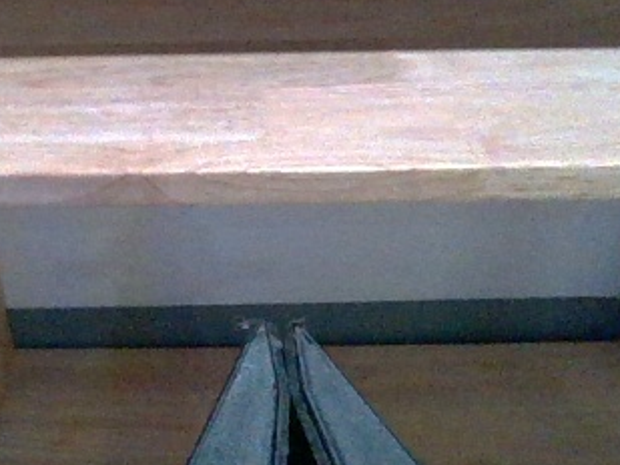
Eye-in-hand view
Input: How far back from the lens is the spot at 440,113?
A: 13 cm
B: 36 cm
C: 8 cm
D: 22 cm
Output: B: 36 cm
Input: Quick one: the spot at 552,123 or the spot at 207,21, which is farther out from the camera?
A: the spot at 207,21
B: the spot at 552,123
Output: A: the spot at 207,21
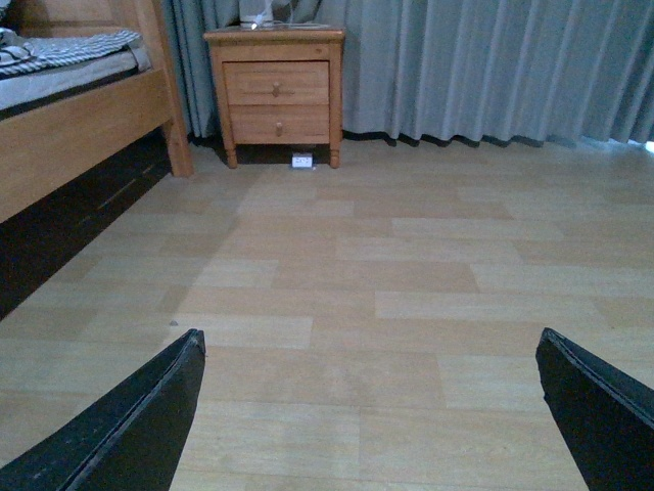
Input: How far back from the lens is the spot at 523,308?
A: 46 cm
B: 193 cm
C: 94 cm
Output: C: 94 cm
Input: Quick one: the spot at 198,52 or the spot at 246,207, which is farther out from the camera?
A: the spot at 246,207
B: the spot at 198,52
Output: B: the spot at 198,52
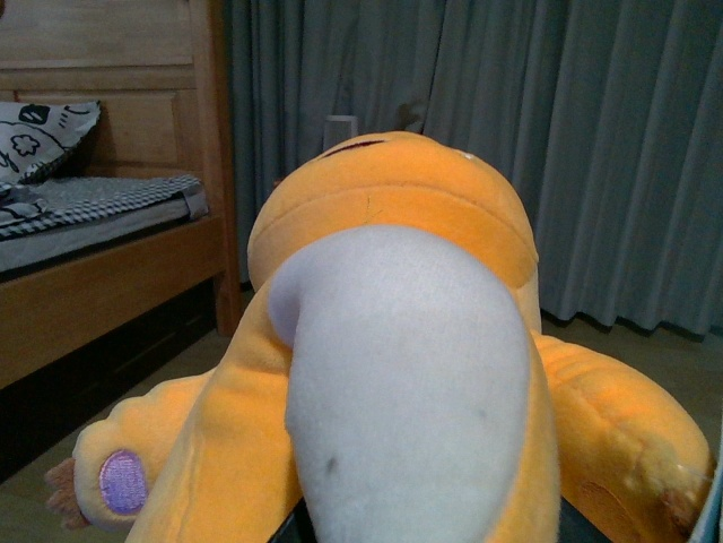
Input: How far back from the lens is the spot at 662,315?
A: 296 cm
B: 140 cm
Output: B: 140 cm
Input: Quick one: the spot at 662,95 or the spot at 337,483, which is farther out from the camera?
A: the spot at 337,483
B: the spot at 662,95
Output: B: the spot at 662,95
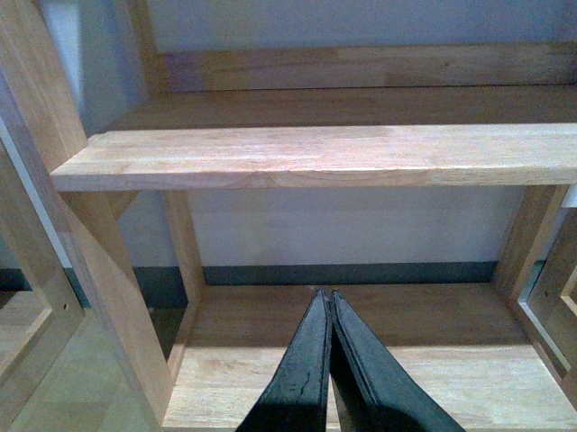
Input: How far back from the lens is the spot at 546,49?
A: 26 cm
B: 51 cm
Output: B: 51 cm
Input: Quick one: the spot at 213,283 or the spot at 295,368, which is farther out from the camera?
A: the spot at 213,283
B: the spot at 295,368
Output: A: the spot at 213,283
